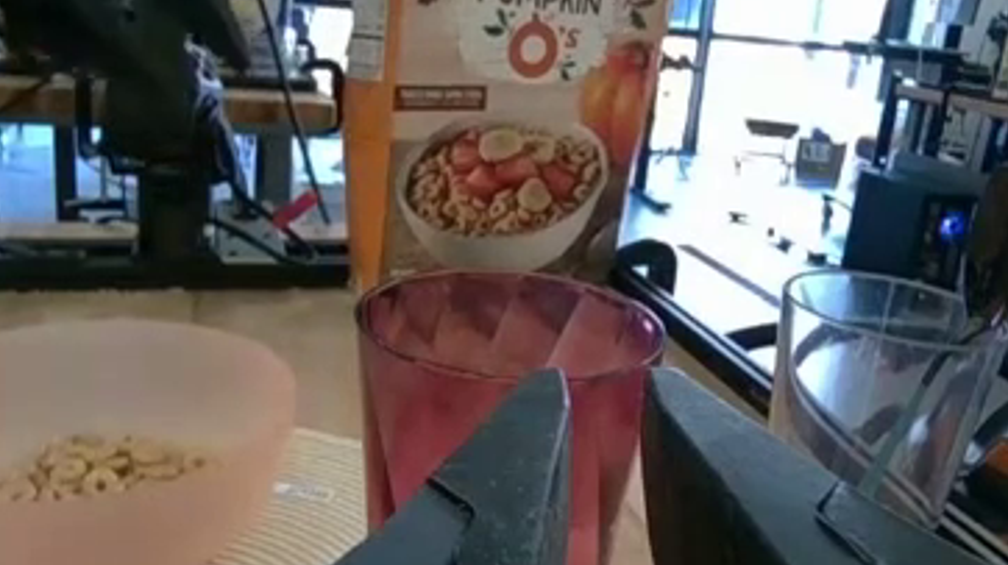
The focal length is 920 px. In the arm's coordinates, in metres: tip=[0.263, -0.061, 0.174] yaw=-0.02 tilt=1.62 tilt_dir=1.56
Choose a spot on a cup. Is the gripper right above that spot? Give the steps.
Cup: pixel (889, 360)
Going straight down, the gripper lands: below the picture
Offset right in the picture ≈ 0.125 m
Offset up in the picture ≈ 0.197 m
Picture right, in the arm's axes = (cos(yaw), sin(yaw)) = (cos(-0.02), sin(-0.02)) = (1.000, -0.020)
Picture up, in the arm's axes = (-sin(yaw), cos(yaw)) = (0.020, 1.000)
Move = offset right · picture right + offset up · picture up = 0.125 · (1.000, -0.020) + 0.197 · (0.020, 1.000) = (0.129, 0.195) m
Goal = tip + move = (0.263, -0.061) + (0.129, 0.195) = (0.392, 0.134) m
Distance to move = √(0.129² + 0.195²) = 0.234 m
Lined up (within 0.02 m)? 0.234 ≥ 0.02, so no
